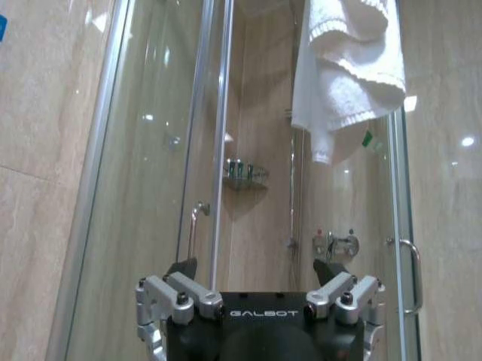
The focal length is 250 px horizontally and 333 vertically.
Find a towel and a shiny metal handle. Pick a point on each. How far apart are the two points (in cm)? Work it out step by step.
Towel: at (350, 74), depth ≈ 50.2 cm
Shiny metal handle: at (201, 207), depth ≈ 53.9 cm
Offset across the image ≈ 37.3 cm
Depth offset = 53.9 - 50.2 = 3.7 cm
Total distance = √(offset across the image² + depth offset²) = √(37.3² + 3.7²) = 37.5 cm
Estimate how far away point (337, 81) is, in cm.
50.3
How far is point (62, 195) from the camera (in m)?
0.68
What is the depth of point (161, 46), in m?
0.71
